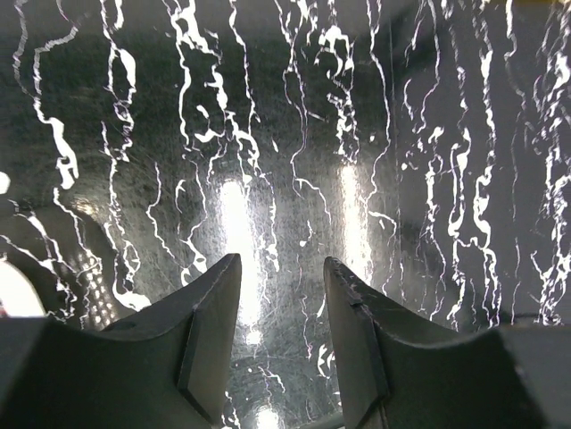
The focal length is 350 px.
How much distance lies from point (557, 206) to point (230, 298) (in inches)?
20.04

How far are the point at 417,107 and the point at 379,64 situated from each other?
0.06 metres

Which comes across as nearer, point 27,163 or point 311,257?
point 27,163

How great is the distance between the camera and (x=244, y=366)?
33.4cm

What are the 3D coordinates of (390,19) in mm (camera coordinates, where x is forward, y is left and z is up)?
(338, -101, 194)

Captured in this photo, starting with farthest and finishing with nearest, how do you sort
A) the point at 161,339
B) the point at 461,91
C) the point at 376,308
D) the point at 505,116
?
the point at 505,116, the point at 461,91, the point at 376,308, the point at 161,339

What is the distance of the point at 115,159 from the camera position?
27.3 centimetres

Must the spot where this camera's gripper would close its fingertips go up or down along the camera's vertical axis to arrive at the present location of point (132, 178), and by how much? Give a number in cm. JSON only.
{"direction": "up", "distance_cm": 5.1}

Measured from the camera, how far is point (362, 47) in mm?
332

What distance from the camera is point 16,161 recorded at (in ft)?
0.82

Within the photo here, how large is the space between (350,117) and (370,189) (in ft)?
0.24

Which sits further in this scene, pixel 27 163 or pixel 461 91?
pixel 461 91

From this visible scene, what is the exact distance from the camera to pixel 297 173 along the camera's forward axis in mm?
326

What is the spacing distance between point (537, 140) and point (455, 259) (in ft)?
0.61

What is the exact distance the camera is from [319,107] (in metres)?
0.33

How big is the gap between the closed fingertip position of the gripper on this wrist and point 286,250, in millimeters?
184

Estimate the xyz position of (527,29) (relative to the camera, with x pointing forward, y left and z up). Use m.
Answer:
(0.399, -0.279, 0.218)

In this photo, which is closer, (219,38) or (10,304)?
(10,304)

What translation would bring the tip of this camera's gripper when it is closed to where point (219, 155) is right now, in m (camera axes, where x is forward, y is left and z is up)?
(0.150, 0.056, 0.072)

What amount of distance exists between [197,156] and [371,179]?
173mm

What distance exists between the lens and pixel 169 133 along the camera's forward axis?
0.28 meters

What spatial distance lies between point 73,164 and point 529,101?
490mm

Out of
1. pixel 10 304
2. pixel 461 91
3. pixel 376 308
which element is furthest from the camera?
pixel 461 91

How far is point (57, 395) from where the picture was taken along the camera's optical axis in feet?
0.11

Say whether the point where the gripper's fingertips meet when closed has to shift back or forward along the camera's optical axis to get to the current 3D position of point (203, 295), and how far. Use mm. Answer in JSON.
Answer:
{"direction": "back", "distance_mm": 55}

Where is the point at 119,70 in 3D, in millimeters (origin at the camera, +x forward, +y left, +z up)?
(266, 129, 114)

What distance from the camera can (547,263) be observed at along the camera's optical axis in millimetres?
463
